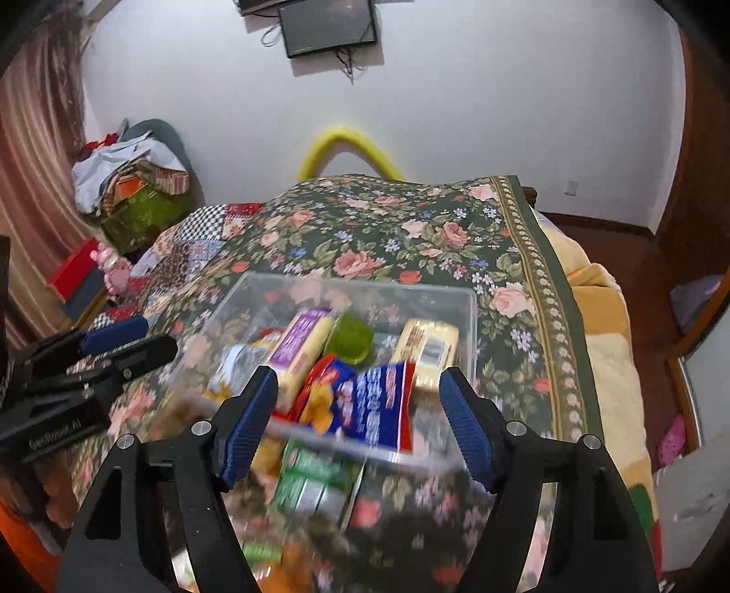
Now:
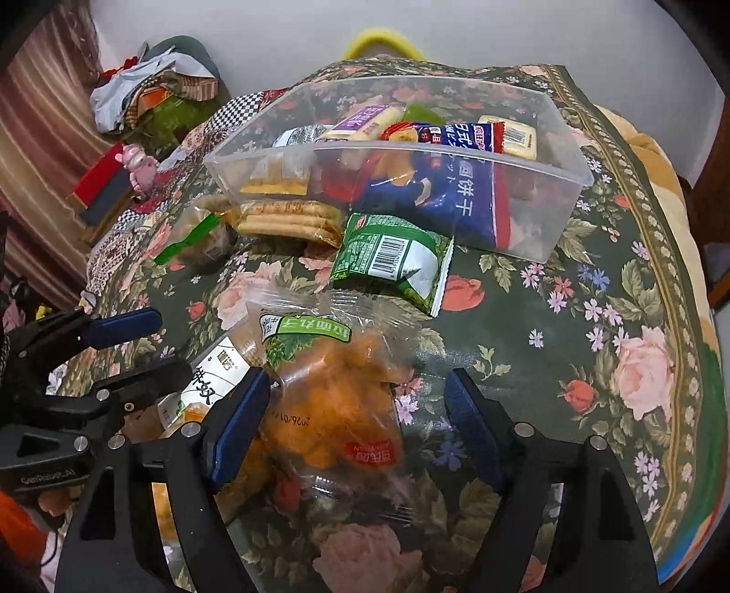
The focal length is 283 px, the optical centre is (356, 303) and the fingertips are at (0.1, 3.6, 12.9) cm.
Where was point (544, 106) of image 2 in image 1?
[467, 312]
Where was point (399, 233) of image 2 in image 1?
[318, 478]
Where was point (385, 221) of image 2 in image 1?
[309, 462]
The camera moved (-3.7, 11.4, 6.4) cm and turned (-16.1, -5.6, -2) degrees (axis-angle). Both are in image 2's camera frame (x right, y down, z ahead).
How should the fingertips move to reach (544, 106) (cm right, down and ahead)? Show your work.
Match in image 1: (467, 312)
Lens distortion: too large to triangulate
Estimated depth ≈ 15.3 cm
Right of the camera ≈ 15.8 cm
Down from the camera ≈ -16.5 cm
From the fingertips = (right, down, depth) - fingertips = (15.8, -16.5, 15.3) - (0.1, 3.6, 12.9) = (15.7, -20.1, 2.4) cm
Between the fingers? no
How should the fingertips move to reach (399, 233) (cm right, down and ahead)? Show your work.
Match in image 1: (318, 478)
Lens distortion: too large to triangulate
Estimated depth ≈ 14.8 cm
Right of the camera = (x - centre x) * depth / focal length = (399 - 356) * 14.8 / 283 = 2.2 cm
Down from the camera = (y - centre y) * depth / focal length = (233 - 303) * 14.8 / 283 = -3.7 cm
From the fingertips = (right, down, depth) - fingertips = (2.2, -3.7, 14.8) - (0.1, 3.6, 12.9) = (2.1, -7.3, 1.9) cm
Between the fingers? no
